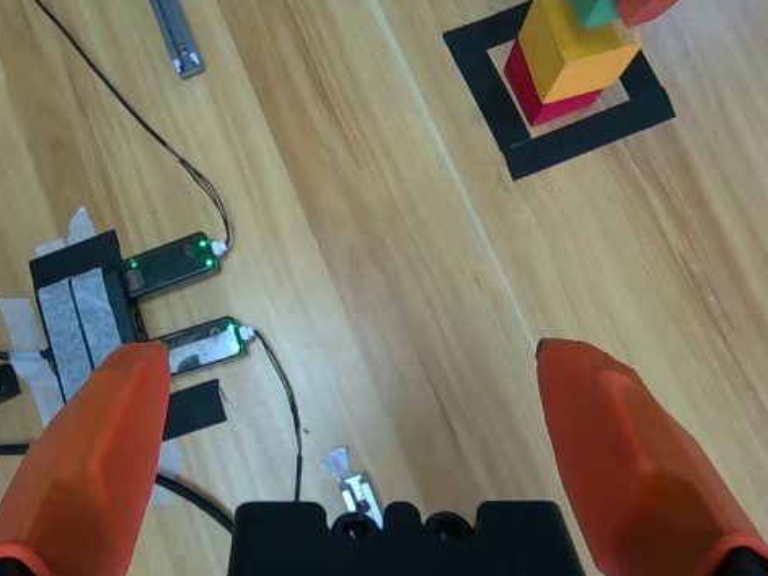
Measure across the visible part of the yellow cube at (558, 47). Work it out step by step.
True size ≈ 5.4 cm
Endpoints: (523, 29), (616, 79)
Size in the image = √((616 − 523)² + (79 − 29)²) = 106 px
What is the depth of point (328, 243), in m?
0.373
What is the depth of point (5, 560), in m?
0.083
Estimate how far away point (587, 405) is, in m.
0.120
